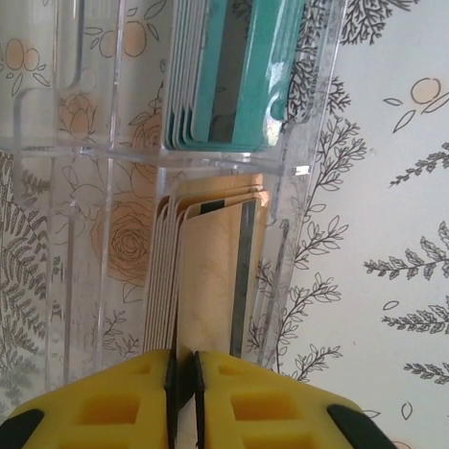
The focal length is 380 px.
With a tolerance of 3 cm, is the gripper pointed at the tan card located at x=208, y=277? Return a boolean.
Answer:
true
how far in front of the tool tip is the tan card located at x=208, y=277, along the approach
Tell me briefly.
Answer:
1.6 cm ahead.
